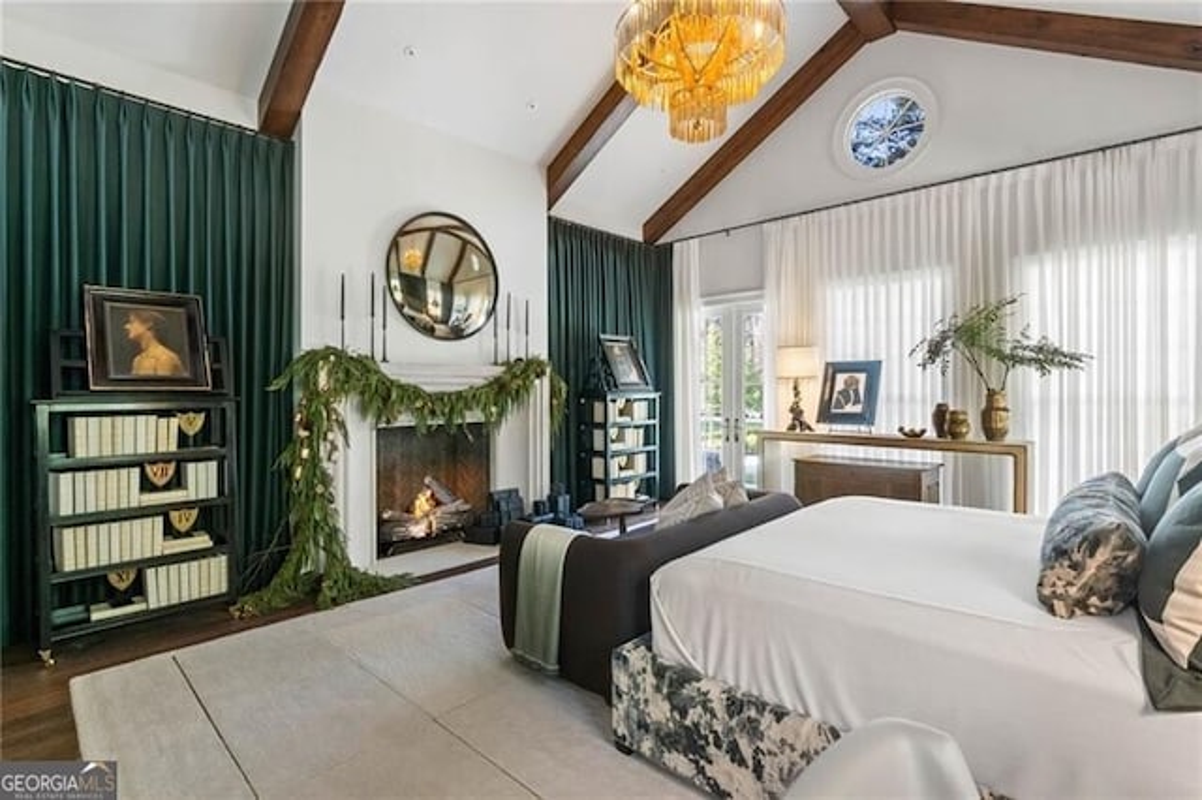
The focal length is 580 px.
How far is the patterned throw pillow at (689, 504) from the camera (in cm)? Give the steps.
Endpoints: (655, 526), (723, 501)
Real size ~ 32.5 cm
Size in the image = sqrt((723 - 655)**2 + (526 - 501)**2) = 72 px
Depth = focal length * real size / size in the image = 580 * 32.5 / 72 = 261.8 cm
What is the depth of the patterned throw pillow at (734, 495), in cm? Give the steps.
Endpoints: (726, 480), (738, 505)
Real size ~ 13.0 cm
Size in the image = sqrt((738 - 726)**2 + (505 - 480)**2) = 28 px
Depth = focal length * real size / size in the image = 580 * 13.0 / 28 = 269.3 cm
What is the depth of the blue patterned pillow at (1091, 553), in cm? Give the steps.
Endpoints: (1100, 474), (1101, 616)
Real size ~ 34.2 cm
Size in the image = sqrt((1101 - 1100)**2 + (616 - 474)**2) = 142 px
Depth = focal length * real size / size in the image = 580 * 34.2 / 142 = 139.7 cm
